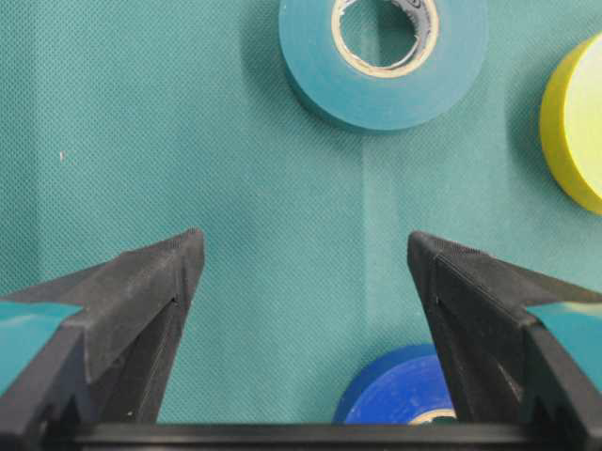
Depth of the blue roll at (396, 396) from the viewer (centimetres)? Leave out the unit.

20.7

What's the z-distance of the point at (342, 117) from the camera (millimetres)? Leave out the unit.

205

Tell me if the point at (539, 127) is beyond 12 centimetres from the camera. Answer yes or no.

Yes.

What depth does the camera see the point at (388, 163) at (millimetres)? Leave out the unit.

223

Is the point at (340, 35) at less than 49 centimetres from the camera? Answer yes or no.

Yes.

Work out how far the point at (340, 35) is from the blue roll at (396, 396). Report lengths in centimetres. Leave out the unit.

12.6

